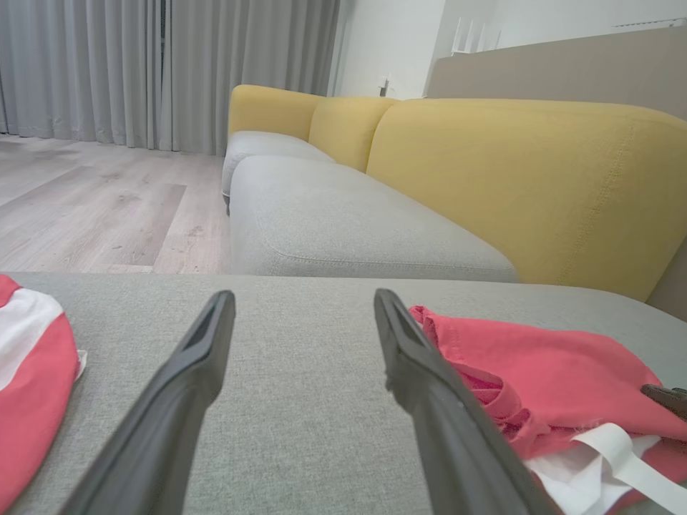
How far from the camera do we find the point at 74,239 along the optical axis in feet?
3.856

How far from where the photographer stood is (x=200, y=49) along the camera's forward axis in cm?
304.9

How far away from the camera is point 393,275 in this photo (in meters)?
0.641

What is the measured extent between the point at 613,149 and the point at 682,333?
36.3 centimetres

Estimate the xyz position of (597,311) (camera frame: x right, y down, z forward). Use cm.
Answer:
(34.0, 7.3, 50.0)

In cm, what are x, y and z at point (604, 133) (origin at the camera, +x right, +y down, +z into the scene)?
(48.9, -23.4, 70.9)

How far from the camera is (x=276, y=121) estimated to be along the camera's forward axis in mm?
2646

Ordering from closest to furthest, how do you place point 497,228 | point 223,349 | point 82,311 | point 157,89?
point 223,349 → point 82,311 → point 497,228 → point 157,89

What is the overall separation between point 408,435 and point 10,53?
404.5 centimetres

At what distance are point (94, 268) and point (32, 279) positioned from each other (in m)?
0.860

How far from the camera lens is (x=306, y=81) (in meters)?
3.467

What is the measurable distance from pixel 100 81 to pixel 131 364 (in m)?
3.681

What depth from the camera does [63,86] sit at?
9.074ft

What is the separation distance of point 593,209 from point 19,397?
0.864 m

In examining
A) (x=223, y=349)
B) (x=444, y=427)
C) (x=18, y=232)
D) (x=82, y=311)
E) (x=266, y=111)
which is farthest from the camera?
(x=266, y=111)

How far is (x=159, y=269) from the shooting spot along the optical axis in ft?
3.625

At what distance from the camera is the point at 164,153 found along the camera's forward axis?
3.064 m

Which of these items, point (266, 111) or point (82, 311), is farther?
point (266, 111)

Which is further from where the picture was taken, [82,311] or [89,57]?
[89,57]

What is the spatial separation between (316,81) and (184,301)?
3648mm

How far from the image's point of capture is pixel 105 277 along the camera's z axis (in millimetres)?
351

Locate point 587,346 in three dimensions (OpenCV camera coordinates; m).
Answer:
(0.192, 0.070, 0.290)

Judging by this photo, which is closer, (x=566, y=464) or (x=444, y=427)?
(x=444, y=427)
